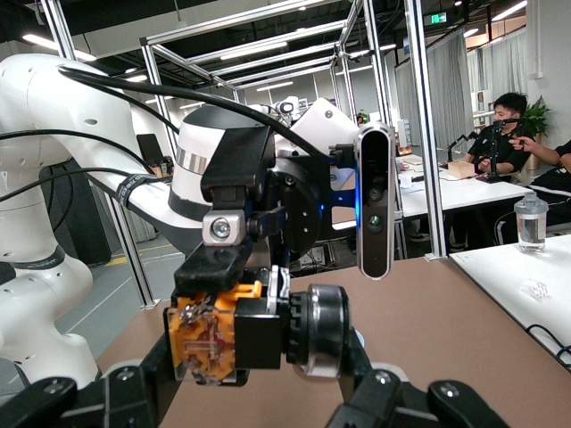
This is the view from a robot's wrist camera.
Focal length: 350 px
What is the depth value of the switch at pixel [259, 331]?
The estimated depth of the switch at pixel [259, 331] from the camera is 0.115m.
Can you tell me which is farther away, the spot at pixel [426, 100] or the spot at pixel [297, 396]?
Of the spot at pixel [426, 100] and the spot at pixel [297, 396], the one sitting further away is the spot at pixel [426, 100].
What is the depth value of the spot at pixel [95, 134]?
The depth at the spot at pixel [95, 134] is 0.387m.
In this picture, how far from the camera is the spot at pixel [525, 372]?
The spot at pixel [525, 372] sits 0.700m from the camera.
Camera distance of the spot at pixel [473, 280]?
The camera is separated from the spot at pixel [473, 280] by 1.080m.
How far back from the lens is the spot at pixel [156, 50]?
The picture puts the spot at pixel [156, 50] at a depth of 1.726m.
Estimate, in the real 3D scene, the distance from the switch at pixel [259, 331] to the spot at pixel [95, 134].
The distance separating the switch at pixel [259, 331] and the spot at pixel [95, 134] is roughly 0.367m.
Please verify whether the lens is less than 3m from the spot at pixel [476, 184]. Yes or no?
Yes.
